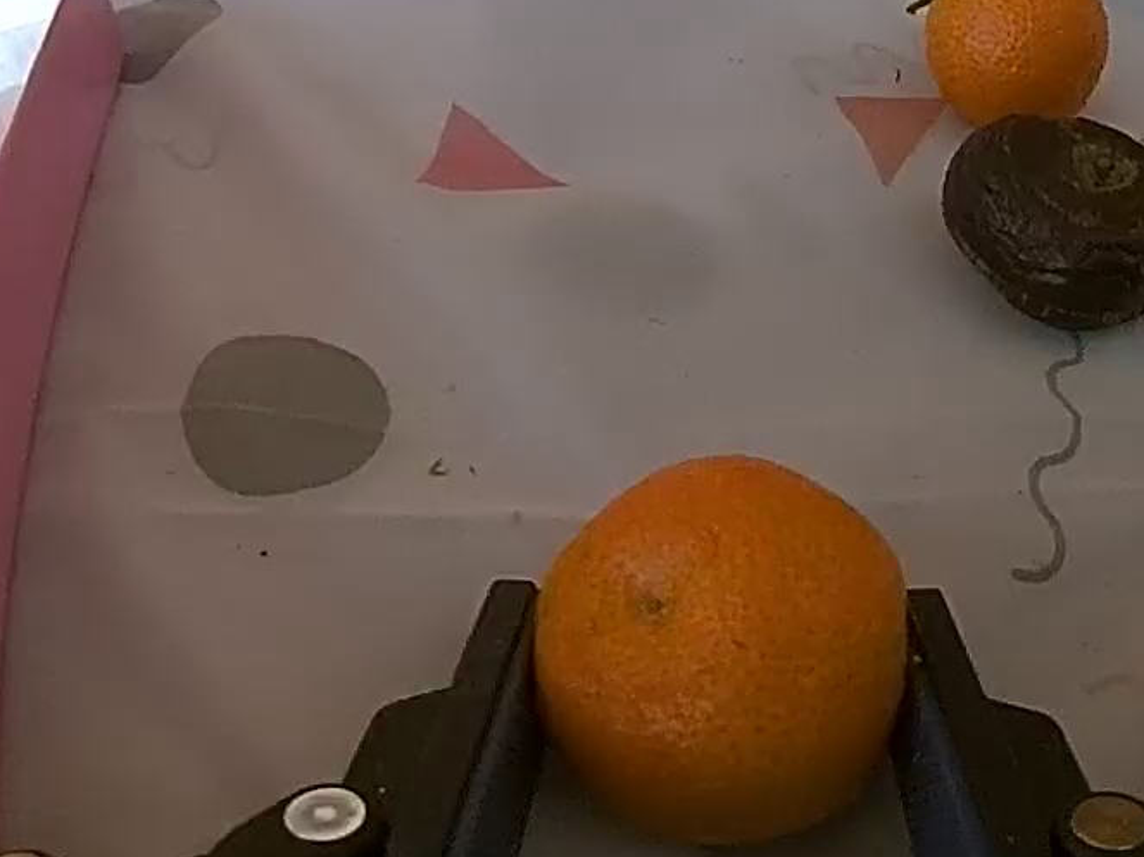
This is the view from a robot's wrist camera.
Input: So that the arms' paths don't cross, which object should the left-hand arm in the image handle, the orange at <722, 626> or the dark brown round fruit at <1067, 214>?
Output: The orange.
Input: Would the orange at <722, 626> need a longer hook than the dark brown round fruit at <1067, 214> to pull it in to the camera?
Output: No.
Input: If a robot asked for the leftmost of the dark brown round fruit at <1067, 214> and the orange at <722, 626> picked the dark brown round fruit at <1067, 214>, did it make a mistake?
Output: Yes.
